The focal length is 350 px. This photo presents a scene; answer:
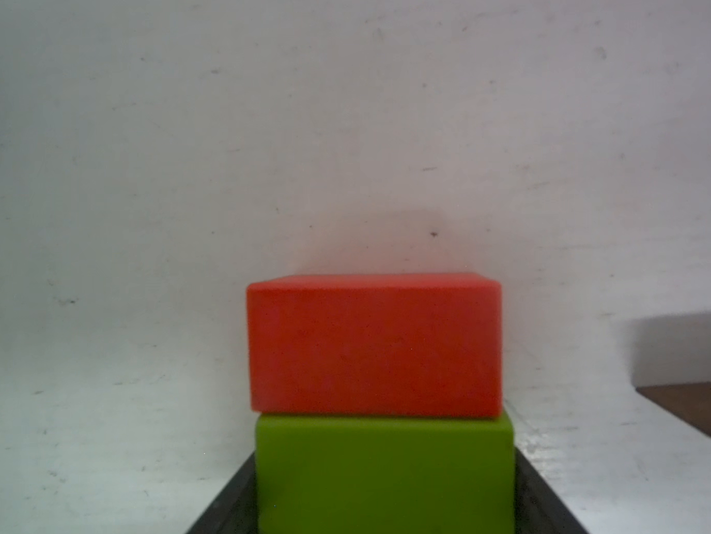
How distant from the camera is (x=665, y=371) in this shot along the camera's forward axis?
3.59 inches

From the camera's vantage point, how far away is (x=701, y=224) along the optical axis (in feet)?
0.286

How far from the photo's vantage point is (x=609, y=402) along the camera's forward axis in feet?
0.312

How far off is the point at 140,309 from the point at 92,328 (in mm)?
18

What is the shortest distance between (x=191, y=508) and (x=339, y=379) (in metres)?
0.085

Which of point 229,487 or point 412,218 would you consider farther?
point 412,218

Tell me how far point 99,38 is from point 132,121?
2.7 cm

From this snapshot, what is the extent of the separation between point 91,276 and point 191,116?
0.059 m

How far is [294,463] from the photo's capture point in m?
0.078

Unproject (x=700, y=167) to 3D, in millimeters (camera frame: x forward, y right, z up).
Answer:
(87, 95, 25)

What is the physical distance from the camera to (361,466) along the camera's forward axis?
7.6 centimetres

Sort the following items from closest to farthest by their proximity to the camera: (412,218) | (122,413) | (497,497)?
(497,497), (412,218), (122,413)

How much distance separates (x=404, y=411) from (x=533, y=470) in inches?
1.37

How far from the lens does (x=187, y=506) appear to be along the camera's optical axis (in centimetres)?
12.2

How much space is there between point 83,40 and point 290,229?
0.286ft

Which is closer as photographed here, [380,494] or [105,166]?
[380,494]

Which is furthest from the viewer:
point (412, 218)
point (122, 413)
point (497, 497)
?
point (122, 413)

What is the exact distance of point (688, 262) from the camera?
0.289 feet

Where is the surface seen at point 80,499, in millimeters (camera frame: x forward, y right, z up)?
(128, -93, -74)

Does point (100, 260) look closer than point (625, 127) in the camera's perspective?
No

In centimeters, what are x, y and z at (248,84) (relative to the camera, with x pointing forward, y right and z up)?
(11.0, -3.2, 5.2)

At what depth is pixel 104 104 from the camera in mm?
119

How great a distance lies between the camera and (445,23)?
0.099 meters
